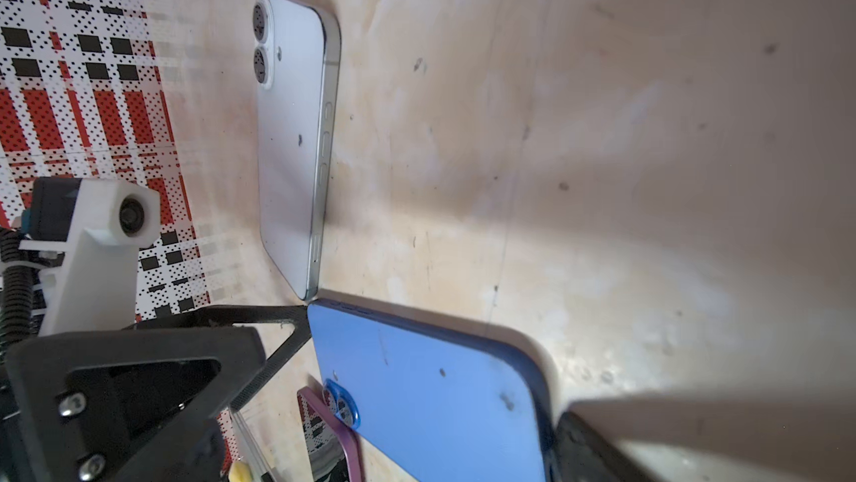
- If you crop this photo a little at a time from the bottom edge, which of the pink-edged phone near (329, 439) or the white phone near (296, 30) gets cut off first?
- the pink-edged phone
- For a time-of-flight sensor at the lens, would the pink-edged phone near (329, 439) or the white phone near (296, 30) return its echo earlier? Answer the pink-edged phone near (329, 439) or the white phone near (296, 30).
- the white phone
